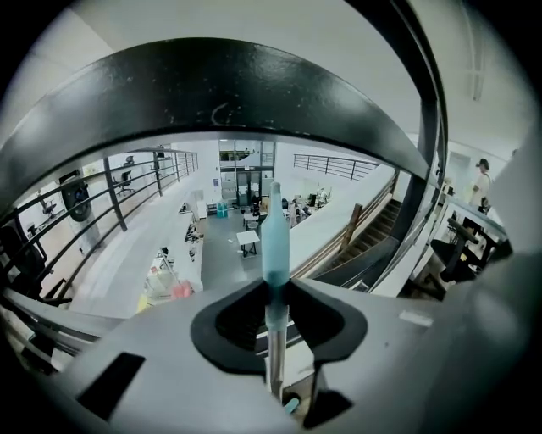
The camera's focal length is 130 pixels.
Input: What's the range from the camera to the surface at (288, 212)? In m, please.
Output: 6.151 metres
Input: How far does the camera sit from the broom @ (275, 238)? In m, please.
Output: 0.096 metres
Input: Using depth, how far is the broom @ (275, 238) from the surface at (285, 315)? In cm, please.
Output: 7.9 centimetres
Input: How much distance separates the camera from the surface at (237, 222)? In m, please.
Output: 5.530 metres
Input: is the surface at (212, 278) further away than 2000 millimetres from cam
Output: yes
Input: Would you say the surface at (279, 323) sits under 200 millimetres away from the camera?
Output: yes
